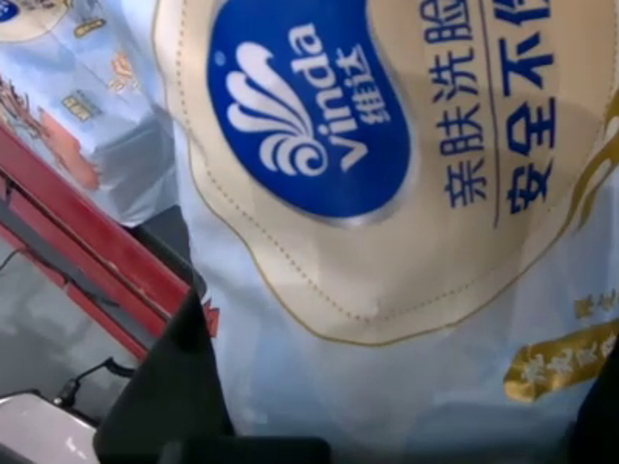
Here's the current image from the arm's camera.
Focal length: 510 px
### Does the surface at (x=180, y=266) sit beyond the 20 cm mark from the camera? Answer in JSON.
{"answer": true}

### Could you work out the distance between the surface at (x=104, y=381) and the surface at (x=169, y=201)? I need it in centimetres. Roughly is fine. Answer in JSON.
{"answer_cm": 88}

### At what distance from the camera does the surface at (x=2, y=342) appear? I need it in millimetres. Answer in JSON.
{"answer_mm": 1184}

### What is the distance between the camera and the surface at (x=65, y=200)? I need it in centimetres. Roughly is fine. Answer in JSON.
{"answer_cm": 39}

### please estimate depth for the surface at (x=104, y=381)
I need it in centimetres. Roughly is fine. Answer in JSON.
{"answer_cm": 112}

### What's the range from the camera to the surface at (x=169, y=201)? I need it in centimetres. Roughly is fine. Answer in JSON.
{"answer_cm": 37}

